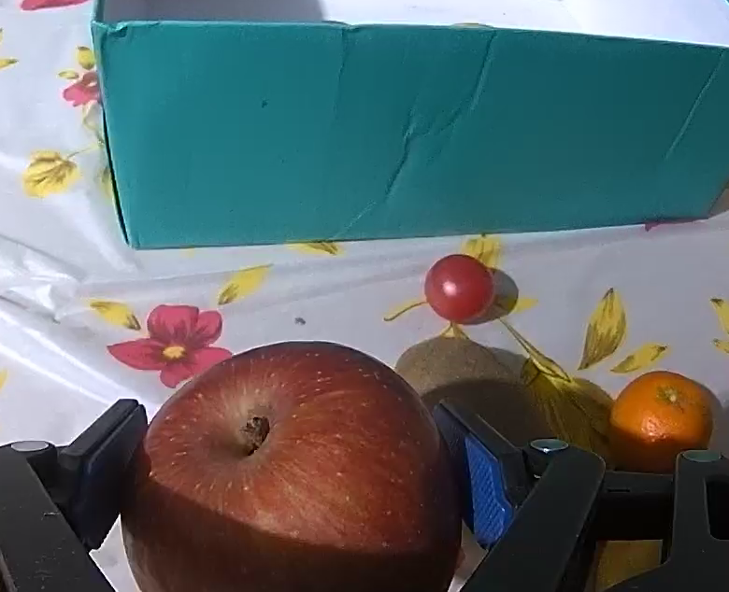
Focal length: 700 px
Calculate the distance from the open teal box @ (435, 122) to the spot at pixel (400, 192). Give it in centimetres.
3.8 cm

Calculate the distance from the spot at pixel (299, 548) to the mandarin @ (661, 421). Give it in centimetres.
17.5 cm

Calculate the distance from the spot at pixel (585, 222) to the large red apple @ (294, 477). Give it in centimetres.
24.9 cm

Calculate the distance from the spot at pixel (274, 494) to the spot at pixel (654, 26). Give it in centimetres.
36.4 cm

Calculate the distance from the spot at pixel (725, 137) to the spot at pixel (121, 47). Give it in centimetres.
25.5 cm

